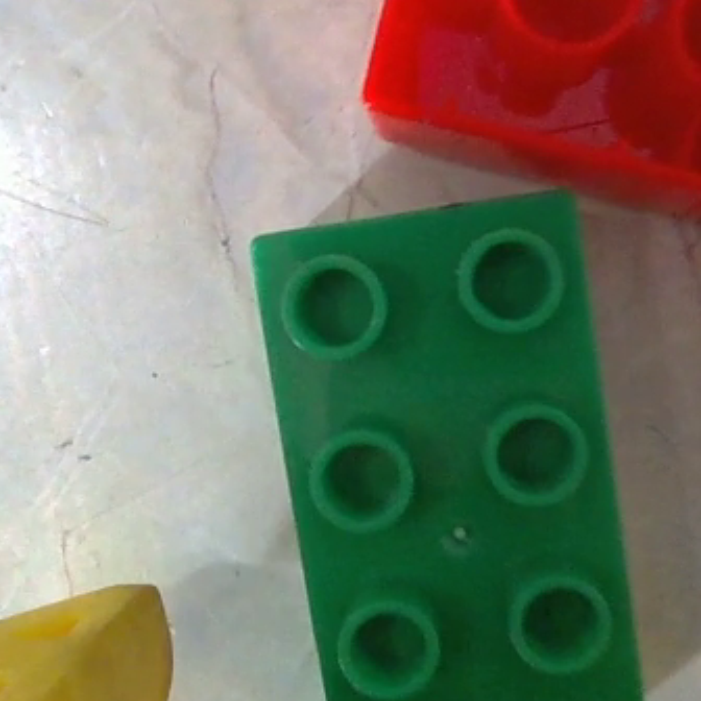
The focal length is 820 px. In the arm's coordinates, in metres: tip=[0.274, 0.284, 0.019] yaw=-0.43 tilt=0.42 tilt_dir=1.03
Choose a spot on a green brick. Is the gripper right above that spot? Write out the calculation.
Green brick: pixel (430, 341)
Spot straight below the gripper: (445, 631)
Gap right in the picture: about -0.002 m
Gap up in the picture: about 0.033 m
Picture right, in the arm's axes = (cos(yaw), sin(yaw)) = (cos(-0.43), sin(-0.43)) = (0.909, -0.417)
Picture up, in the arm's axes = (-sin(yaw), cos(yaw)) = (0.417, 0.909)
Move = gap right * picture right + gap up * picture up = -0.002 * (0.909, -0.417) + 0.033 * (0.417, 0.909) = (0.012, 0.031) m
Target = tip + move = (0.274, 0.284) + (0.012, 0.031) = (0.286, 0.315) m
Length of the move = sqrt(0.012^2 + 0.031^2) = 0.033 m
Lined up (within 0.02 m)? 0.033 >= 0.02, so no
